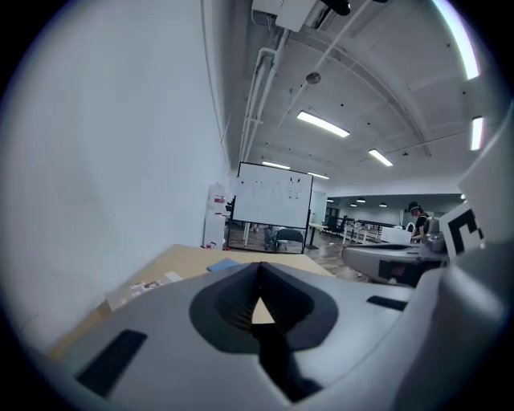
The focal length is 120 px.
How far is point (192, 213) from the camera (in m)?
1.11
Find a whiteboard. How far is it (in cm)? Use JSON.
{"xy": [271, 196], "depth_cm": 177.3}
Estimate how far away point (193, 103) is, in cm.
63.3
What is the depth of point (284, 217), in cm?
179.3
